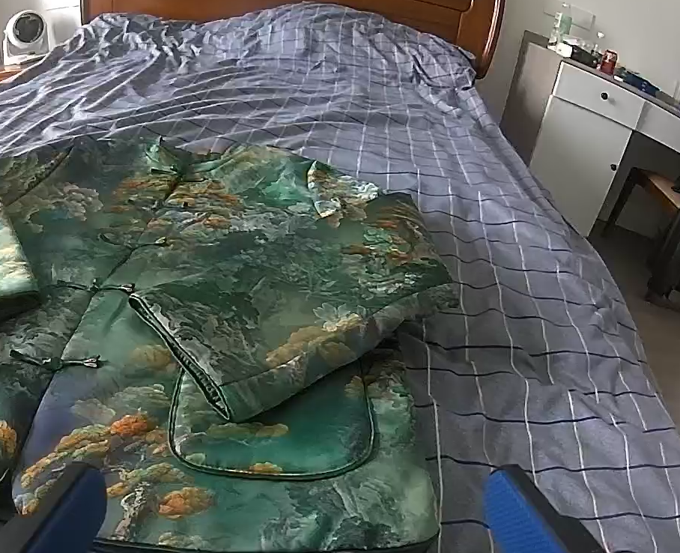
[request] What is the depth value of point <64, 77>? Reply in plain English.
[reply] Roughly 1.094 meters.
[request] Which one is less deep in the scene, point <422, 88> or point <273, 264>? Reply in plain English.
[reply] Point <273, 264> is the nearer one.
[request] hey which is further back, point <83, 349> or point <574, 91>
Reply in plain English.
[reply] Point <574, 91> is further.
